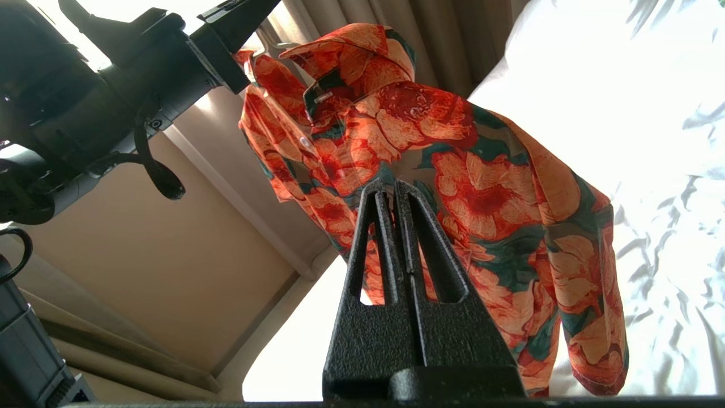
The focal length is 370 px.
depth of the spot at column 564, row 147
102.0 centimetres from the camera.
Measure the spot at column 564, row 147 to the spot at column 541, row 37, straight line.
I'd say 37.9 centimetres.
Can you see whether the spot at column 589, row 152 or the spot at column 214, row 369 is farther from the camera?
I'd go with the spot at column 214, row 369.
